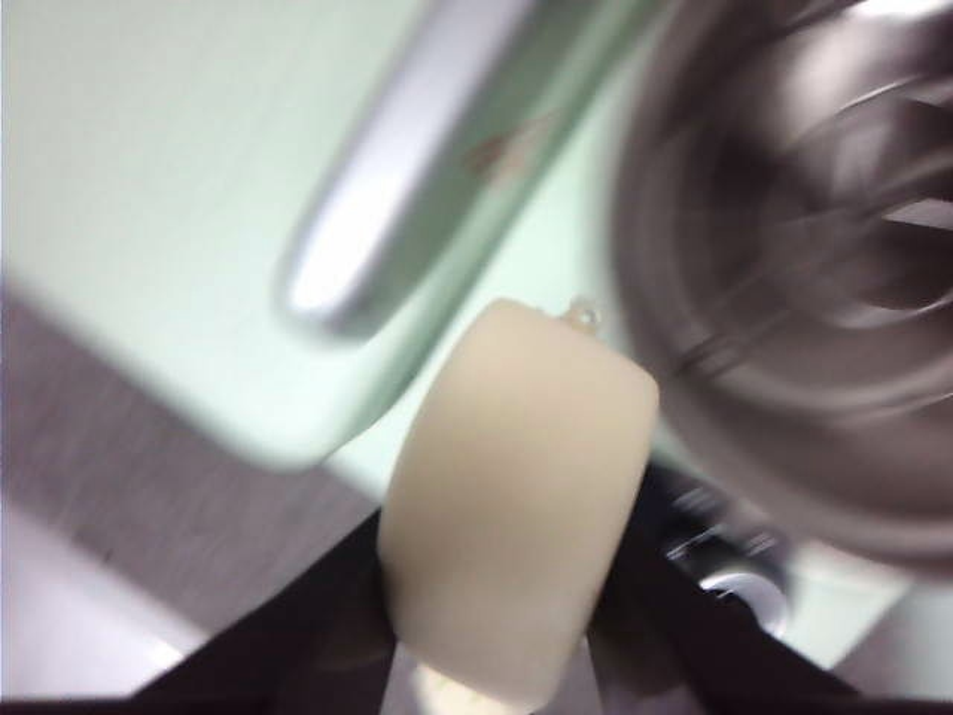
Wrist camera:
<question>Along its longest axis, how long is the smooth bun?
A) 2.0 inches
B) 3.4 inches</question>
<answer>A) 2.0 inches</answer>
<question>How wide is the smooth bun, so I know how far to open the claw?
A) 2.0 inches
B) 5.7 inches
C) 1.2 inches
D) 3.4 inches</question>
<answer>C) 1.2 inches</answer>
